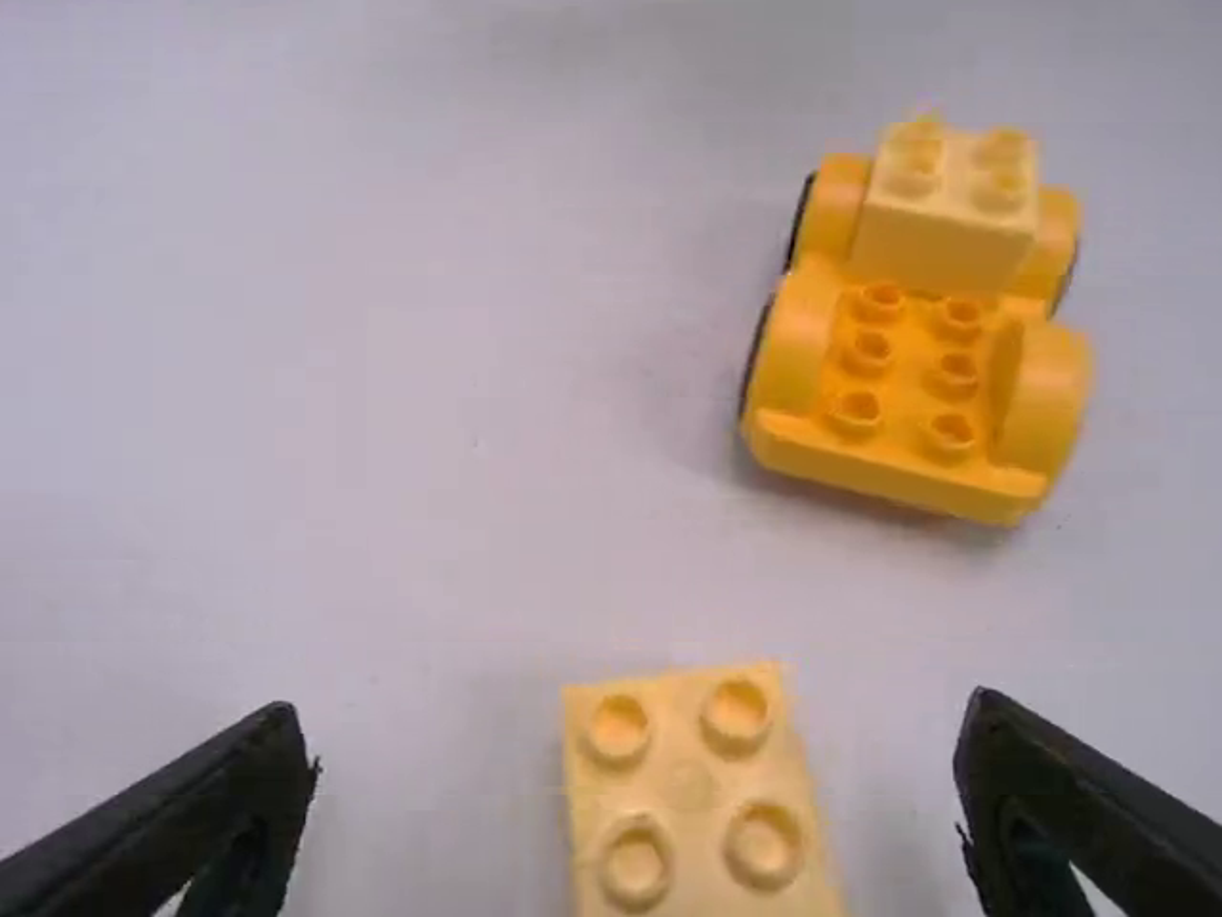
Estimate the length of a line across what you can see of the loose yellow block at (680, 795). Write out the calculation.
Physical size: about 3.2 cm
Edge pixels: (566, 803), (812, 788)
Size in the image = sqrt((812 - 566)^2 + (803 - 788)^2) = 246 px
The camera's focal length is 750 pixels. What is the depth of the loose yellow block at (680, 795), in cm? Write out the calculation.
Distance from the camera = focal length * physical size / size in the image = 750 * 3.2 / 246 = 9.8 cm
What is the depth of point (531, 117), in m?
0.242
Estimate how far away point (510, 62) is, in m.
0.266
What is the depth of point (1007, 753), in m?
0.082
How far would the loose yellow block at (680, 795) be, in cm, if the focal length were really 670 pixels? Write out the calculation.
Distance from the camera = focal length * physical size / size in the image = 670 * 3.2 / 246 = 8.7 cm
